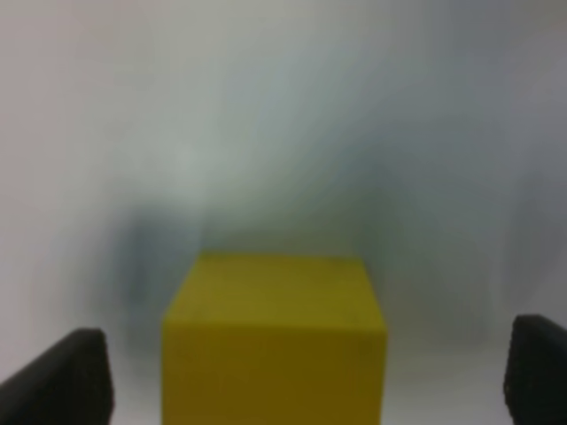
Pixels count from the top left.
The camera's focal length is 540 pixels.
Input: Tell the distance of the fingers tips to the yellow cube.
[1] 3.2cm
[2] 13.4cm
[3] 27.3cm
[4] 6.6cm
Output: 1
